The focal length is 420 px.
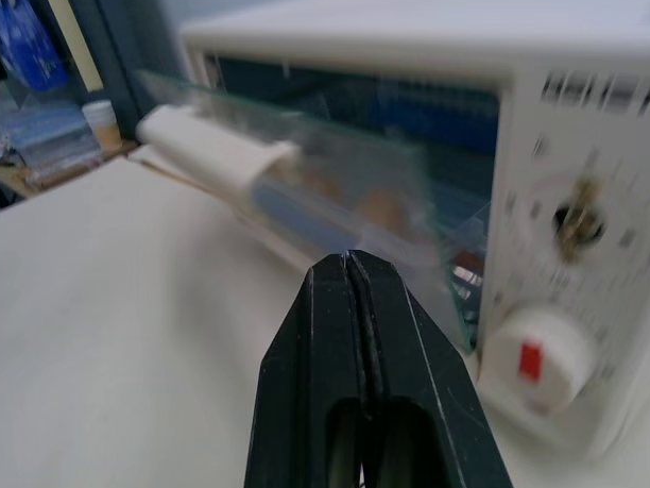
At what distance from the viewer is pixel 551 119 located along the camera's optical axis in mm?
131

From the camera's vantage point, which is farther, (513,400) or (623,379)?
(513,400)

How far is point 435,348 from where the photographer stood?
0.066m

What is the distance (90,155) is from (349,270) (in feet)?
3.415

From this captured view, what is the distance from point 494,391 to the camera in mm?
209

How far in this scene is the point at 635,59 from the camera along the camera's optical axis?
107 mm

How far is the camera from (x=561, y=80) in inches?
4.87

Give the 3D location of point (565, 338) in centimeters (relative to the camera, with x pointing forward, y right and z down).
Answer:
(15.5, 8.9, 3.5)

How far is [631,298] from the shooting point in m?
0.136

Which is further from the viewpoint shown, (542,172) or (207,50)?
(207,50)

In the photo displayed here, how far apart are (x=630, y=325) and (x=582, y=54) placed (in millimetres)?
90

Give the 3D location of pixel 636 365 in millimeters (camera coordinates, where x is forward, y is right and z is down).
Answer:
(151, 112, 44)

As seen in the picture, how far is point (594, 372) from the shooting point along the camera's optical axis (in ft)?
0.517

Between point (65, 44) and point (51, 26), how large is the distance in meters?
0.065

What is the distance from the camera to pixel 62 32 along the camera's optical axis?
871 millimetres

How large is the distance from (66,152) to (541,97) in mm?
1069

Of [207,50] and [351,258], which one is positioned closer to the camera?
[351,258]
